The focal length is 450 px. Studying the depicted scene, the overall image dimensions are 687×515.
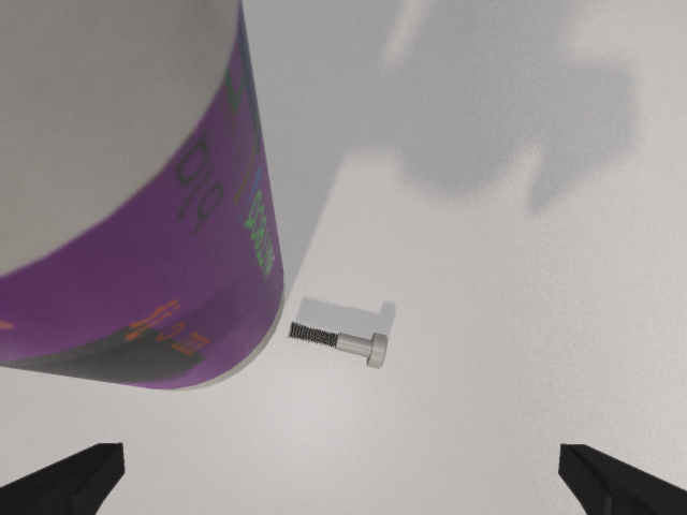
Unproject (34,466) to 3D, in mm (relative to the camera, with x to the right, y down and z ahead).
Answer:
(-94, 63, 137)

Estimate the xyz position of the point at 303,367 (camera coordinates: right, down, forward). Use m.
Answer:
(-0.014, 0.037, 0.153)

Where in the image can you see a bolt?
(345,342)

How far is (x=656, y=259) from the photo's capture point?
0.177m

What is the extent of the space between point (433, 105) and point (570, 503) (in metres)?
0.155

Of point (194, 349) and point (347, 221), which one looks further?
point (347, 221)

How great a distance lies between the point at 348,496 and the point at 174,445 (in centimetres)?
5.7

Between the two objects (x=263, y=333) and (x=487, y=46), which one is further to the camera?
(x=487, y=46)

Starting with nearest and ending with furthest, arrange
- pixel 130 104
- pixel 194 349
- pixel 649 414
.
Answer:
pixel 130 104, pixel 194 349, pixel 649 414

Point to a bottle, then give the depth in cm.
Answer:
(133, 193), 4.1 cm

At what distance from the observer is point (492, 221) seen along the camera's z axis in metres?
0.176

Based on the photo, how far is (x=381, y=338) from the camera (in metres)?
0.148

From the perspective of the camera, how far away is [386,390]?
153 mm

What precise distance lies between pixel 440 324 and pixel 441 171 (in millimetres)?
62

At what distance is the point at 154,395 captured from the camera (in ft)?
0.480

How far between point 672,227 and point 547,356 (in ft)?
0.259

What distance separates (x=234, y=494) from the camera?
13.9cm

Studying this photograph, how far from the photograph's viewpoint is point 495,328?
16.3cm

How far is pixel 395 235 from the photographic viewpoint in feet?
0.562
